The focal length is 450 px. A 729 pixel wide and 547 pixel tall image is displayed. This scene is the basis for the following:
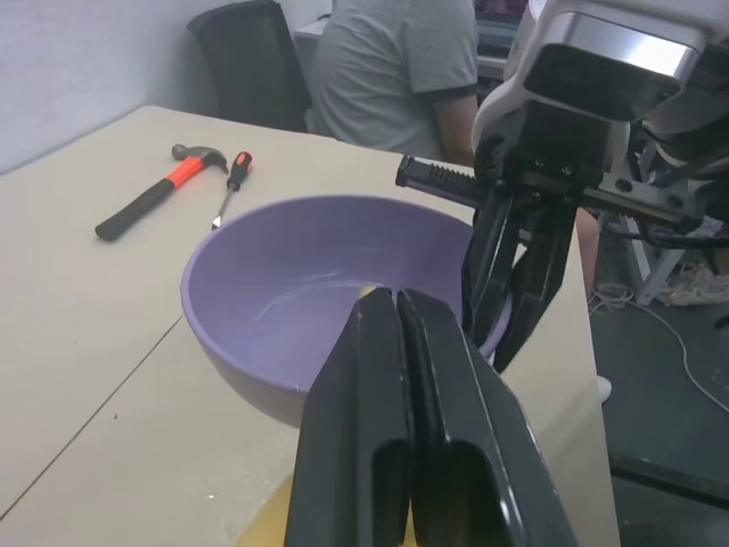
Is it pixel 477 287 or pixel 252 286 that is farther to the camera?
pixel 252 286

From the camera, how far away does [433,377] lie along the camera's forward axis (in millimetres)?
64

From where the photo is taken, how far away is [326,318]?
220 millimetres

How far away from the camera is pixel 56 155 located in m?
0.66

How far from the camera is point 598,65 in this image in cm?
12.1

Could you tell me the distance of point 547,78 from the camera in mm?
135

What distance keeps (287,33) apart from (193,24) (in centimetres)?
28.3

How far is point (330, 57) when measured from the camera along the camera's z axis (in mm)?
891

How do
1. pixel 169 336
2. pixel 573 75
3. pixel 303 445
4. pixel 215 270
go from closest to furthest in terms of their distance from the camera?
pixel 303 445 → pixel 573 75 → pixel 215 270 → pixel 169 336

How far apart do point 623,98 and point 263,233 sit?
157mm

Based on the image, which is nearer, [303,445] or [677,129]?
[303,445]

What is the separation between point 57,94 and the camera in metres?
0.68

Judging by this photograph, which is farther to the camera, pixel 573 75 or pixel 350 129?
pixel 350 129

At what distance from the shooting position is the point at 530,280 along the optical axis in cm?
16.0

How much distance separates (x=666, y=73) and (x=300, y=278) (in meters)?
0.17

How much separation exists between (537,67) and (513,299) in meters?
0.07

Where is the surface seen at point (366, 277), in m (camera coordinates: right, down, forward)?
(0.001, 0.001, 0.239)

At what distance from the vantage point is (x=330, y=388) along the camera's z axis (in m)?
0.07

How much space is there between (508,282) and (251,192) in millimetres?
492

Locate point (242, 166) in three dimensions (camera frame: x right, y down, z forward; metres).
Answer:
(-0.167, -0.148, 0.616)

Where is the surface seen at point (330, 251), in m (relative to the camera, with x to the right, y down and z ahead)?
(-0.017, -0.012, 0.236)

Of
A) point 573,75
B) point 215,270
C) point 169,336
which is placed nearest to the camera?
point 573,75
